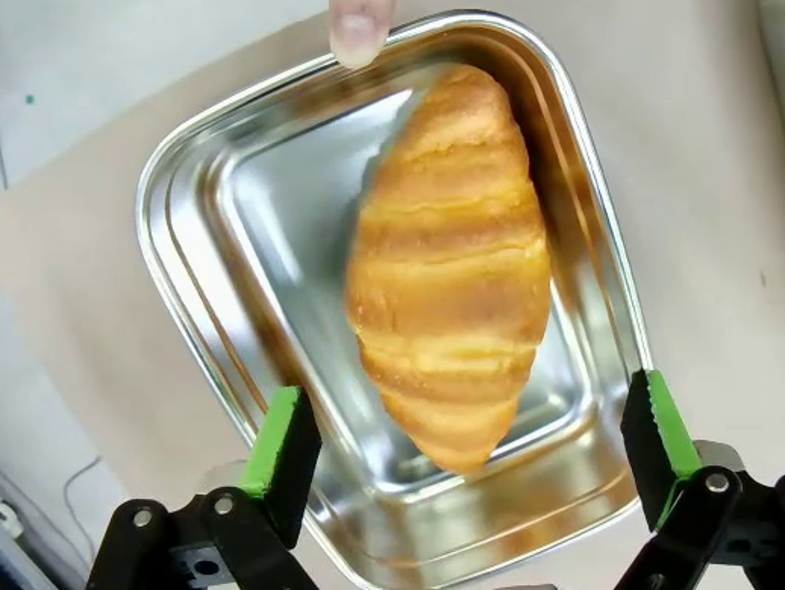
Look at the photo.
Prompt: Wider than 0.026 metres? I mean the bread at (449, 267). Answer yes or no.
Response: yes

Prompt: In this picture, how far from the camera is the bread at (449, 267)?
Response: 0.162 metres

